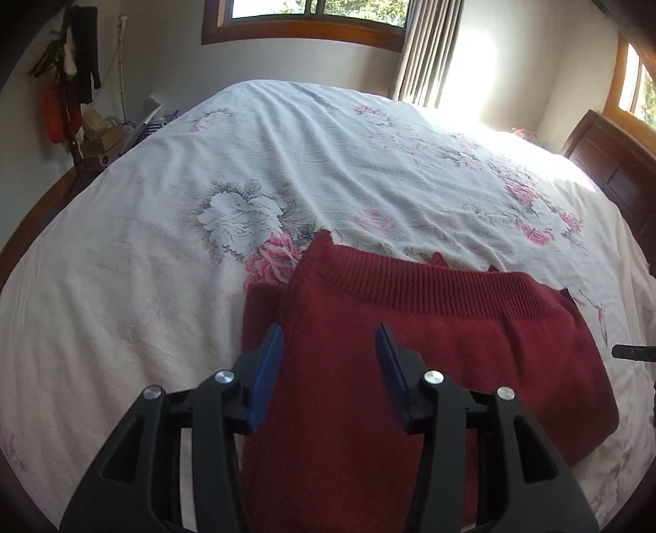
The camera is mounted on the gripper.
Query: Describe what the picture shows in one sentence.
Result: Two black gripper jaws are held over a dark red knit garment lying on a bed with a white floral cover, with windows in the walls behind.
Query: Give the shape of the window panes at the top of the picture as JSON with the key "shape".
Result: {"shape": "rectangular"}
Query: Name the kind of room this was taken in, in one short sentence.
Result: It was taken in a bedroom.
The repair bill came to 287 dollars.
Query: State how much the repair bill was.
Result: 287 dollars
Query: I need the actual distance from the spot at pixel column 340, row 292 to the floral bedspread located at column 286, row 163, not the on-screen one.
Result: The distance is about 32.7 centimeters.
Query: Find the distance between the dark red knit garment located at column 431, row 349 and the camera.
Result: About 22.4 centimeters from the camera.
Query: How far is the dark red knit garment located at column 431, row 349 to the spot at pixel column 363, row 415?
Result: approx 9.6 centimeters
